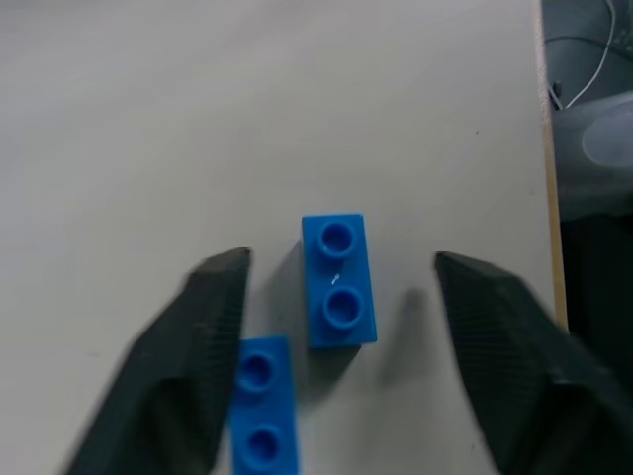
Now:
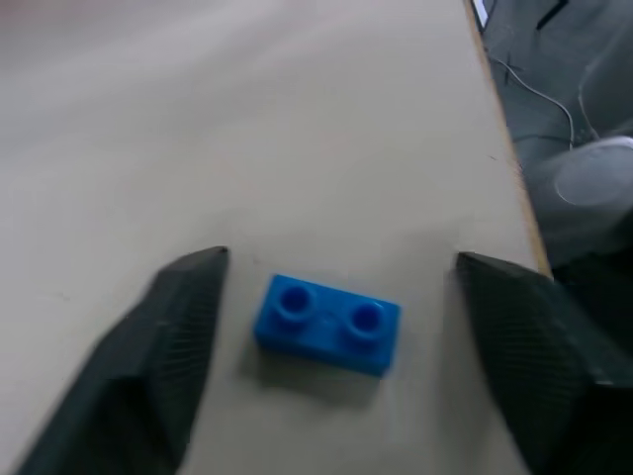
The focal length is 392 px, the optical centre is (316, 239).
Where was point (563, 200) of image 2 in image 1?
[587, 156]
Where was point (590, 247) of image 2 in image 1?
[605, 209]
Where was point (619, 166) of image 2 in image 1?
out of view
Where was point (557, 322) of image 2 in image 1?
on the gripper
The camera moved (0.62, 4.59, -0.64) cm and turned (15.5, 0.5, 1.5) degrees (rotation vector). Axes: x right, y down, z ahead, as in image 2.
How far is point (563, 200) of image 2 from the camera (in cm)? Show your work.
In image 1: (587, 156)
Lens distortion: small
Without the rotation = (587, 156) rotated by (-15.5, -0.5, -1.5) degrees = (575, 257)
Disparity in y = 257 - 200 = 57 px
Pixels from centre = 257 - 239 = 18 px
Depth = (focal length × move down - pixels from centre × move ahead) / disparity = (392 × 4.59 - 18 × (-0.64)) / 57 = (1799.28 - (-11.52)) / 57 = 1810.8 / 57 = 31.8 cm
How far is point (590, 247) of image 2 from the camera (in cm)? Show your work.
In image 1: (605, 209)
Lens distortion: small
Without the rotation = (605, 209) rotated by (-15.5, -0.5, -1.5) degrees = (604, 308)
Disparity in y = 308 - 247 = 61 px
Pixels from centre = 308 - 239 = 69 px
Depth = (focal length × move down - pixels from centre × move ahead) / disparity = (392 × 4.59 - 69 × (-0.64)) / 61 = (1799.28 - (-44.16)) / 61 = 1843.44 / 61 = 30.2 cm
